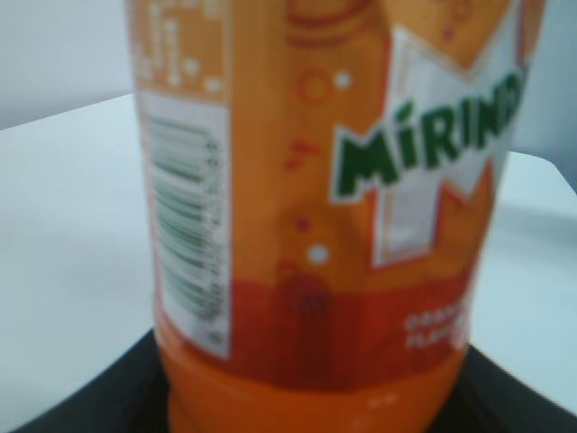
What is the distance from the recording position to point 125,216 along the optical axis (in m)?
0.310

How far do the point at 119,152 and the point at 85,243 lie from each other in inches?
5.30

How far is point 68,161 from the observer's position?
0.356 m

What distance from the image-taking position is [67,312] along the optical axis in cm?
22.7

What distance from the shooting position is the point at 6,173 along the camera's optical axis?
1.049 feet

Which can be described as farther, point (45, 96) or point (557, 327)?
point (45, 96)

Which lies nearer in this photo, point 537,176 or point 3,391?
point 3,391

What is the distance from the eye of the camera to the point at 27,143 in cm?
36.3

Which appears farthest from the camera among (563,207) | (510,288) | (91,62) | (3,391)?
(91,62)

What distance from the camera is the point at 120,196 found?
33.1 cm

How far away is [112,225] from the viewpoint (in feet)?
0.978

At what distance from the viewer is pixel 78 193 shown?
320mm

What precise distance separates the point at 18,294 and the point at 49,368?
0.173ft

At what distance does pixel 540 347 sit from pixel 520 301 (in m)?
0.033

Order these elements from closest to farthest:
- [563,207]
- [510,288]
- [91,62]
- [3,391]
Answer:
[3,391] → [510,288] → [563,207] → [91,62]

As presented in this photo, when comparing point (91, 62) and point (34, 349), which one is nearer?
point (34, 349)

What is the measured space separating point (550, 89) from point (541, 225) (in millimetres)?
233

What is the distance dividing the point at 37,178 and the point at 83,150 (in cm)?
6.0

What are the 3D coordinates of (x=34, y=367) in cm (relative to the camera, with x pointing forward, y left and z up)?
(19.6, 11.3, -7.2)

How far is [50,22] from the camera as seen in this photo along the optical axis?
0.485m

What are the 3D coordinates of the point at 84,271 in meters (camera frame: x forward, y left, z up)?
(0.254, 0.118, -0.039)

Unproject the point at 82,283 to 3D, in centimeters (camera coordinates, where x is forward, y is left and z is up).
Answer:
(24.6, 11.5, -4.4)

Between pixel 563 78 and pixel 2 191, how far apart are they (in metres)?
0.540
